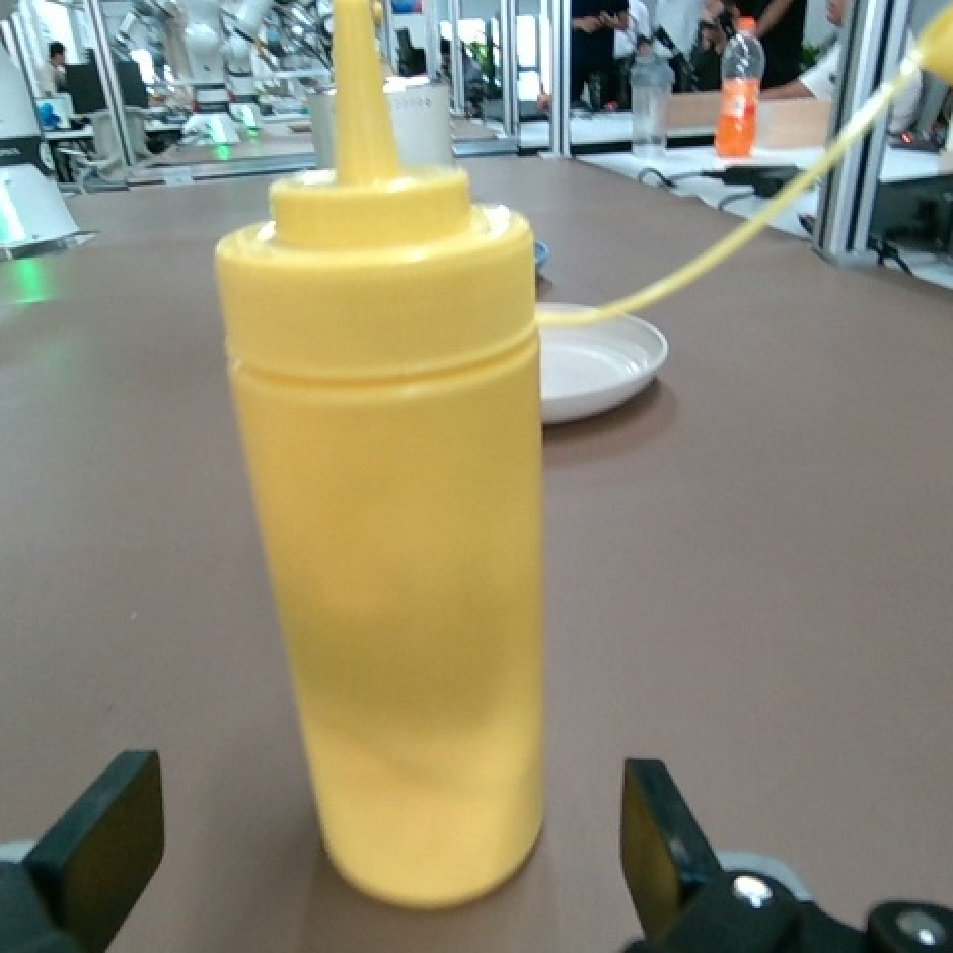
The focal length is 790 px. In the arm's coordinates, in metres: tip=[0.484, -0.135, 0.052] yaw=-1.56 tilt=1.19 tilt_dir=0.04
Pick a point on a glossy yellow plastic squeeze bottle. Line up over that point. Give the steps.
Glossy yellow plastic squeeze bottle: at (380, 303)
Where the gripper would land: (426, 942)
Offset right in the image: about 0.008 m (as if seen from straight overhead; perspective puts the point's pixel left of the landing spot)
Offset up in the image: about 0.008 m
Image right, in the arm's axes = (cos(yaw), sin(yaw)) = (cos(-1.56), sin(-1.56)) = (0.011, -1.000)
Image up, in the arm's axes = (-sin(yaw), cos(yaw)) = (1.000, 0.011)
Move = offset right * image right + offset up * image up = 0.008 * (0.011, -1.000) + 0.008 * (1.000, 0.011) = (0.008, -0.008) m
New position = tip + move = (0.484, -0.135) + (0.008, -0.008) = (0.492, -0.143) m
Distance to move = sqrt(0.008^2 + (-0.008)^2) = 0.011 m
Already lined up (within 0.02 m)? 0.011 < 0.02, so yes
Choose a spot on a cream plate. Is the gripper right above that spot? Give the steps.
Cream plate: at (597, 365)
Where the gripper would land: (426, 942)
Offset right in the image: about 0.111 m
Offset up in the image: about 0.388 m
Image right, in the arm's axes = (cos(yaw), sin(yaw)) = (cos(-1.56), sin(-1.56)) = (0.011, -1.000)
Image up, in the arm's axes = (-sin(yaw), cos(yaw)) = (1.000, 0.011)
Move = offset right * image right + offset up * image up = 0.111 * (0.011, -1.000) + 0.388 * (1.000, 0.011) = (0.389, -0.107) m
New position = tip + move = (0.484, -0.135) + (0.389, -0.107) = (0.873, -0.242) m
Distance to move = sqrt(0.389^2 + (-0.107)^2) = 0.403 m
Lined up (within 0.02 m)? 0.403 >= 0.02, so no
